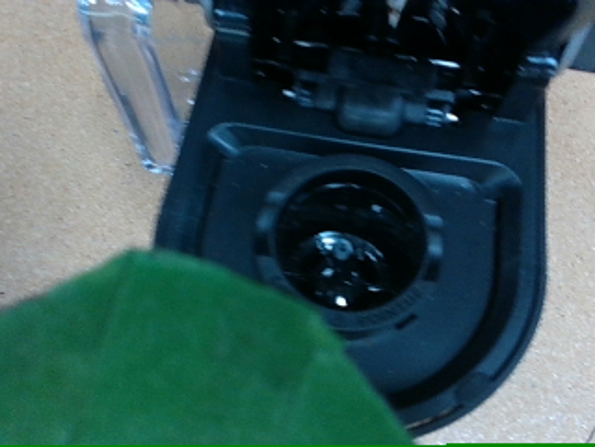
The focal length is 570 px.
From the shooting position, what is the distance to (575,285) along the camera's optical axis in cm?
46.0

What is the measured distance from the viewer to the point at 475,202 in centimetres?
19.3

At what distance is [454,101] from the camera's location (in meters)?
0.192

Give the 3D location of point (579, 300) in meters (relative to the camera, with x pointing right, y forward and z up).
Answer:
(0.216, 0.455, -0.062)

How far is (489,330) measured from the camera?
0.555 ft

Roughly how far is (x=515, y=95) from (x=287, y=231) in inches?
3.39

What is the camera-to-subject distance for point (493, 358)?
162 mm

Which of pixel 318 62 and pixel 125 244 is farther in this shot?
pixel 125 244

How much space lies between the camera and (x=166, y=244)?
6.75 inches

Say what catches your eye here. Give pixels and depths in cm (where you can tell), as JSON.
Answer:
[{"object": "empty round chamber", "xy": [350, 252], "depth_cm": 21.8}, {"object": "clear water reservoir", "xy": [131, 84]}]

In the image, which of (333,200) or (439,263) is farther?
(333,200)

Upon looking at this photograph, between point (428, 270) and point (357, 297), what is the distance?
0.153 feet

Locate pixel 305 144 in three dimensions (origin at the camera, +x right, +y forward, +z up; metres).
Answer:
(0.000, 0.193, 0.027)

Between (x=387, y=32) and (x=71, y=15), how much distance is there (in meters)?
0.463

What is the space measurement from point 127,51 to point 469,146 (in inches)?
5.45

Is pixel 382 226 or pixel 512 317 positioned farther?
pixel 382 226

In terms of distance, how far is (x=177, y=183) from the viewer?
180 mm

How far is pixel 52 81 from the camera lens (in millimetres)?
520
